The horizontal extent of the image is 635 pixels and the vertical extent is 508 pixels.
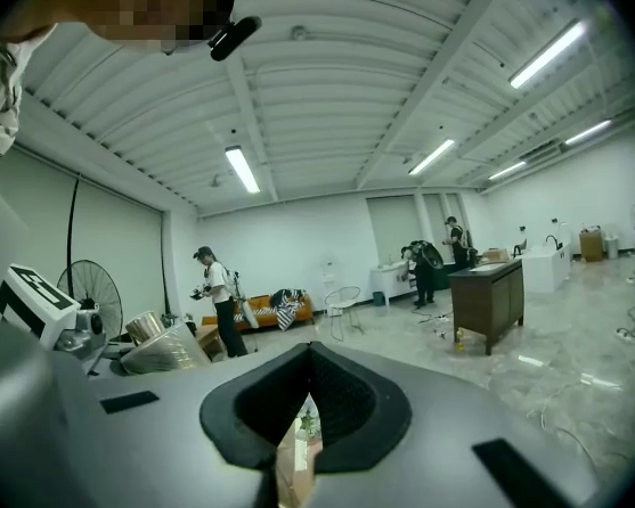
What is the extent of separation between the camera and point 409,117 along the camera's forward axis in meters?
1.677

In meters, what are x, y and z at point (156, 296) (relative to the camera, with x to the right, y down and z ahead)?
(-2.666, 0.699, 2.154)

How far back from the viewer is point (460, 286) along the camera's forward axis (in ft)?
4.502

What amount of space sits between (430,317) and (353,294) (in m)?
1.659

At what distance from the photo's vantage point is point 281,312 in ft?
9.634

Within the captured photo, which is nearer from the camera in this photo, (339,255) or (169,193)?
(169,193)

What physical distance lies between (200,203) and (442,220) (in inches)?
242.49

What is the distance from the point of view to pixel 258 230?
3.596 meters

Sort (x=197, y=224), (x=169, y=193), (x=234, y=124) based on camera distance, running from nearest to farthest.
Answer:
(x=234, y=124)
(x=169, y=193)
(x=197, y=224)

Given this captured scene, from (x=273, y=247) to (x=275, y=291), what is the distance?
92.5 cm

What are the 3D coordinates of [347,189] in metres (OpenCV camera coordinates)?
(0.668, -1.439, 3.716)

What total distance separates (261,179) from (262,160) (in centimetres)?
87.6

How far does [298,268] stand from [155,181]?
307.4 cm

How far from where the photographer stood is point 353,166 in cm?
312.6

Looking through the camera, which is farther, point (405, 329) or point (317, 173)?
point (317, 173)

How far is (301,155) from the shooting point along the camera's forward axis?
2.491m

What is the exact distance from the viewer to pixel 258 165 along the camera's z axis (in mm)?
2514

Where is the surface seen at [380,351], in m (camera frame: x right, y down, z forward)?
(0.699, 1.064, 1.689)

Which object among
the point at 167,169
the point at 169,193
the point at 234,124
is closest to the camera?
the point at 234,124

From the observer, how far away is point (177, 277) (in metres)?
2.460

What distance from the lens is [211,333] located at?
193.7 centimetres

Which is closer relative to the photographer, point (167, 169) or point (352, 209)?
point (167, 169)

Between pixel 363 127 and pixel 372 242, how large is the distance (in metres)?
2.392
